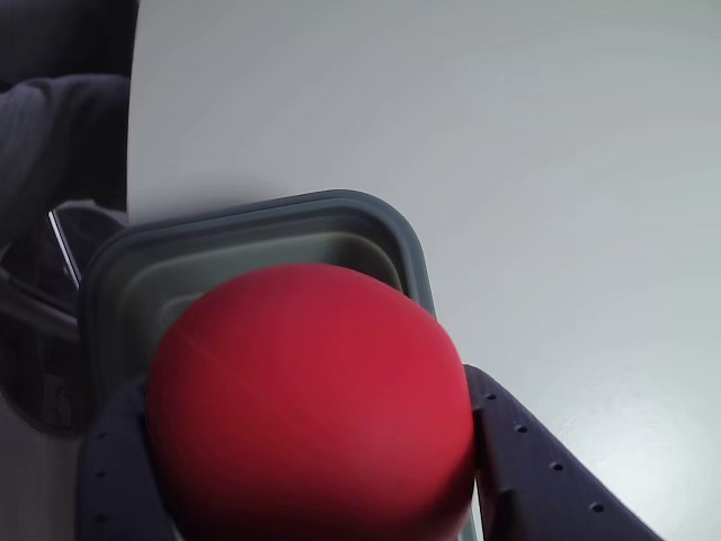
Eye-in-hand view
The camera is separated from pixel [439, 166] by two hundred ninety-eight millimetres.
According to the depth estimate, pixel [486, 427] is one hundred nine millimetres from the camera.
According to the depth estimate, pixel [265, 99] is three hundred three millimetres from the camera.
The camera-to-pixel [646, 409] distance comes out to two hundred fifty-five millimetres.
